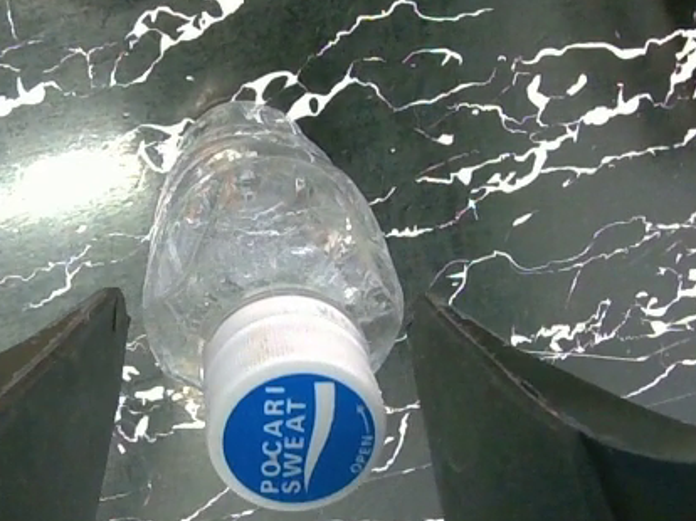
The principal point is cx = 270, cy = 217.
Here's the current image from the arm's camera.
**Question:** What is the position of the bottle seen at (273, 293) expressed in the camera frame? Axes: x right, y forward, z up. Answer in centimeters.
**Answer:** (0.0, 12.2, -1.4)

